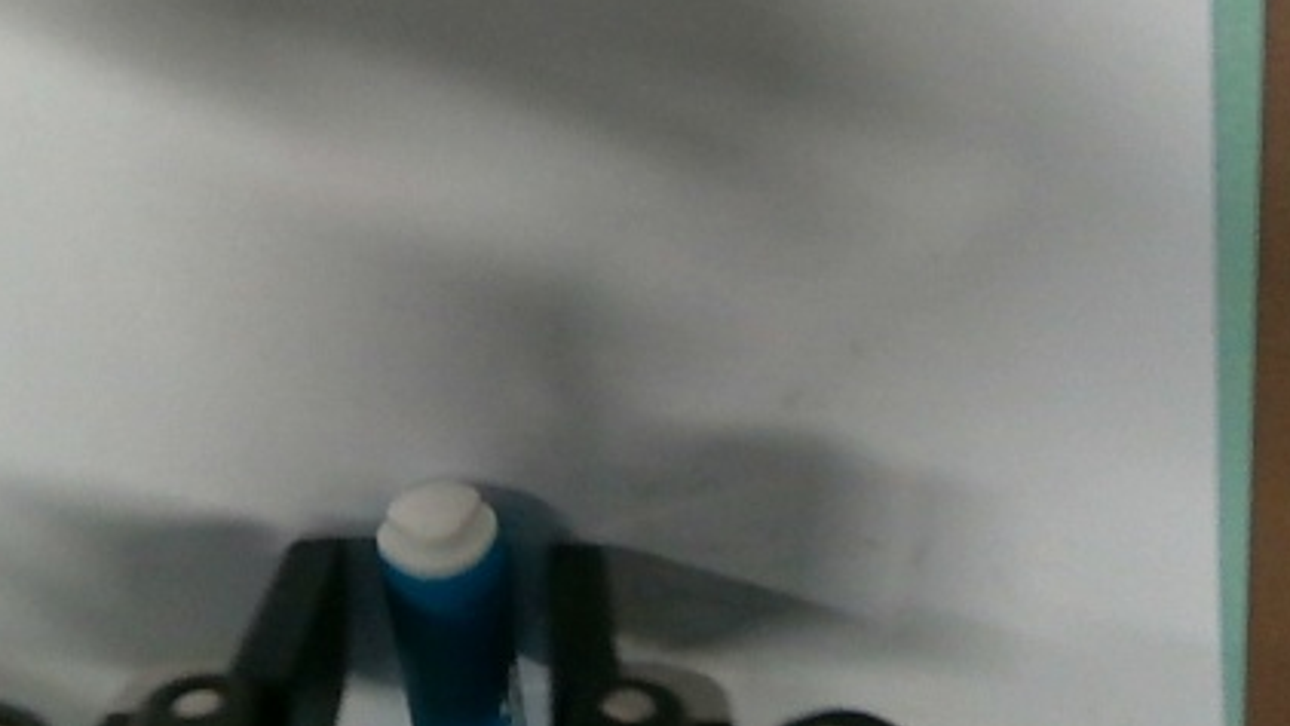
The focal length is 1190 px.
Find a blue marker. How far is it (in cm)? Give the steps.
Location: (445, 559)
Endpoints: (411, 711), (514, 692)
Size in the image = sqrt((514 - 411)^2 + (711 - 692)^2) = 105 px
True size ≈ 1.4 cm
Distance from the camera = focal length * true size / size in the image = 1190 * 1.4 / 105 = 15.9 cm
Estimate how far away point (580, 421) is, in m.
0.153
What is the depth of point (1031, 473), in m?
0.153
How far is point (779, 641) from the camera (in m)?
0.163
